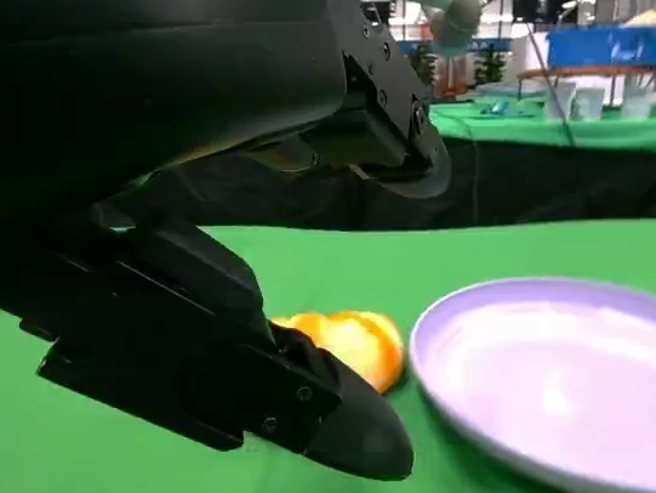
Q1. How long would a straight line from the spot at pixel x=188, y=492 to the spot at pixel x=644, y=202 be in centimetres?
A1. The distance is about 96.6 cm.

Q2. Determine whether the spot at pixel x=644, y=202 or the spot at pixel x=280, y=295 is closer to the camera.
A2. The spot at pixel x=280, y=295, I think.

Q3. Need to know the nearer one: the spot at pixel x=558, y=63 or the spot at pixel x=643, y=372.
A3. the spot at pixel x=643, y=372

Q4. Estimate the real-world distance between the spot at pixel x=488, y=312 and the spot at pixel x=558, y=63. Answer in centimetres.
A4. My estimate is 84.5 cm.

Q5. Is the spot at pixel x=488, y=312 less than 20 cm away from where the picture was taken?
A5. No

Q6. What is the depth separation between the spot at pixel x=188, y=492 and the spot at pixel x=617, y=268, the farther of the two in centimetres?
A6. The spot at pixel x=617, y=268 is farther by 20.4 cm.

